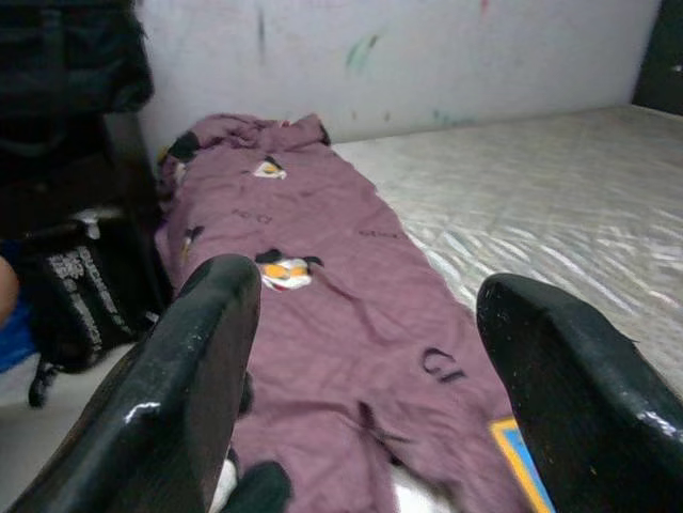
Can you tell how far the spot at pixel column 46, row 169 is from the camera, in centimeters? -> 88
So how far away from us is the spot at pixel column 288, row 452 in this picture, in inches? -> 17
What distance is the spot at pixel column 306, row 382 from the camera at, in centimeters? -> 53
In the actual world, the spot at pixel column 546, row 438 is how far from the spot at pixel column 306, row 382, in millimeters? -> 473
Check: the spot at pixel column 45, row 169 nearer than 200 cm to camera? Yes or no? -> Yes.
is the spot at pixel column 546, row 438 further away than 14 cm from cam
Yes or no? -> No.
